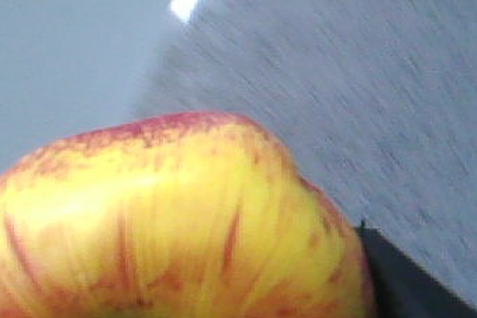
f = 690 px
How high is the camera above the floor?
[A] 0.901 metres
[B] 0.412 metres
B
